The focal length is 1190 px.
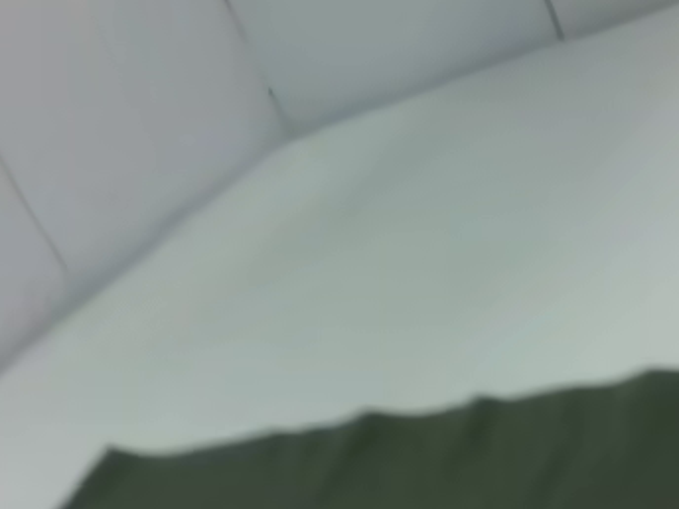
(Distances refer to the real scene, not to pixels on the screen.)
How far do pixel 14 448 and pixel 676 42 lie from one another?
0.627 meters

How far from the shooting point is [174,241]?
1282mm

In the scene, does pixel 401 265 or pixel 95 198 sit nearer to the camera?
pixel 401 265

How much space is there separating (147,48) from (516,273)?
76.5 cm

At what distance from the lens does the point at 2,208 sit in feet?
3.851

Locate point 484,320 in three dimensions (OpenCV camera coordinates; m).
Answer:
(0.080, 0.036, 0.657)

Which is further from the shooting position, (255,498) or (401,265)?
(401,265)

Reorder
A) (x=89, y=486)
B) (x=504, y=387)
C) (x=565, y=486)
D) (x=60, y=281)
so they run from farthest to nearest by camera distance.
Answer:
1. (x=60, y=281)
2. (x=89, y=486)
3. (x=504, y=387)
4. (x=565, y=486)

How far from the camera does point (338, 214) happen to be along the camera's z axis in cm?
103.9

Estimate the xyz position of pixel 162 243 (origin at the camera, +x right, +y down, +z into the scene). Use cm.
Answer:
(-19.2, -1.2, 130.3)

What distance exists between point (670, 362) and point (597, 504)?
0.326ft

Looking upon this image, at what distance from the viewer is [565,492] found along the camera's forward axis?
1.490ft

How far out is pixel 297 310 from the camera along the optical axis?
2.767 feet

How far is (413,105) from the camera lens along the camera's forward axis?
131.4 centimetres

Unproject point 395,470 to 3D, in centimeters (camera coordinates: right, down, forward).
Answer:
(2.6, 9.8, 53.7)

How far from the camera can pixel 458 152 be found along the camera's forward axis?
1032 millimetres

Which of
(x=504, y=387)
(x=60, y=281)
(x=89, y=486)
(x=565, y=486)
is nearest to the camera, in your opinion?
(x=565, y=486)

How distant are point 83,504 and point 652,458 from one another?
1.205 feet

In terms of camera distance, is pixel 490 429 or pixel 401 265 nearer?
pixel 490 429

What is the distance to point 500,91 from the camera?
3.833ft

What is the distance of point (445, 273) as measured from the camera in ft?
2.500

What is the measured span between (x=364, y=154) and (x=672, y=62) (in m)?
0.345

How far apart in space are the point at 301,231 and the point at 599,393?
0.558 meters
